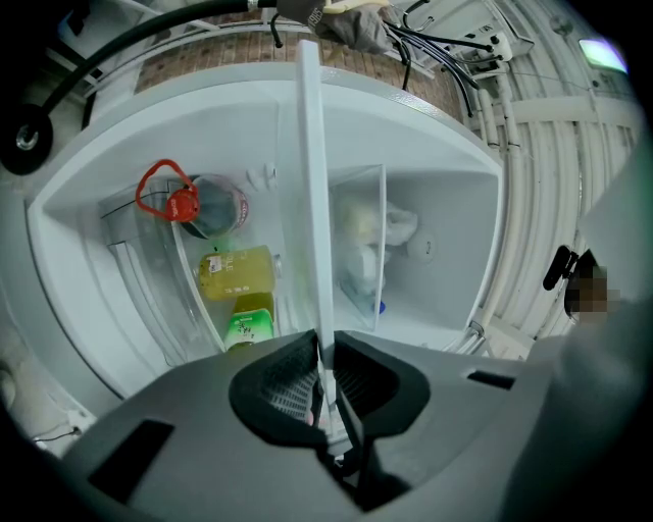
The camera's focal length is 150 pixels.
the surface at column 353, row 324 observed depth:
16.7 inches
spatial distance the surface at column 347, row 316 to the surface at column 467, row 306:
13.6 inches
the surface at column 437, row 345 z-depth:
12.7 inches
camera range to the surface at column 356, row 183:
16.4 inches
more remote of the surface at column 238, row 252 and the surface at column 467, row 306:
The surface at column 467, row 306
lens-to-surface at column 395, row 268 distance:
22.3 inches
